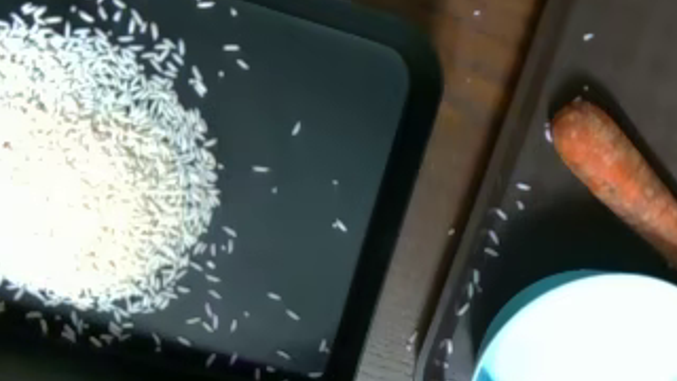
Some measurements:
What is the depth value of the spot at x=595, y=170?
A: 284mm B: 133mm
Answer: A
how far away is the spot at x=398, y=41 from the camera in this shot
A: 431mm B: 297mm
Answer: B
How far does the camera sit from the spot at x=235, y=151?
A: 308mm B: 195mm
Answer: A
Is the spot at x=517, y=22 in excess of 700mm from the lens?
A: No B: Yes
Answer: A
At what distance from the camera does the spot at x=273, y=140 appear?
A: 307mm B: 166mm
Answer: A
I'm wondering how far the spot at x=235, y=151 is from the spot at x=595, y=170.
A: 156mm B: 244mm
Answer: A
